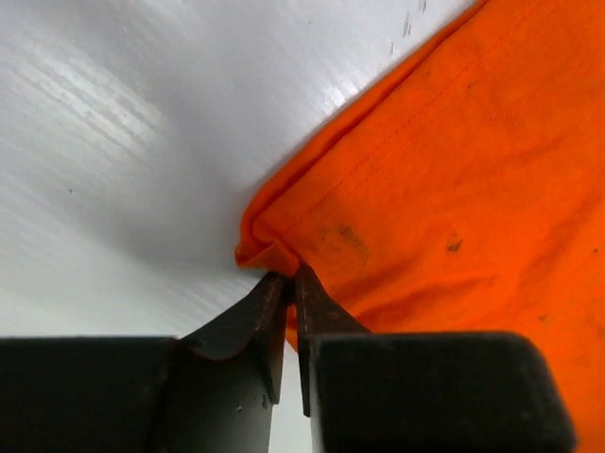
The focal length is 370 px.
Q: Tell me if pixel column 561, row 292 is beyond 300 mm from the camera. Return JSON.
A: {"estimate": false}
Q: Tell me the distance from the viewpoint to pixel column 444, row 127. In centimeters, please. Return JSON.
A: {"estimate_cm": 13.3}
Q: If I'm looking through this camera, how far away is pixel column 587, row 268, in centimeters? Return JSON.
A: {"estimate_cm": 18.6}
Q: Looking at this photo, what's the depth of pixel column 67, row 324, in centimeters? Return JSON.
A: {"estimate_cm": 14.0}
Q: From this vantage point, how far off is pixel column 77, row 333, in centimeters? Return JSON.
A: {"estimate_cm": 14.3}
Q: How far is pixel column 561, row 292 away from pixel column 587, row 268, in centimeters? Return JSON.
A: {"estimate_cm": 1.7}
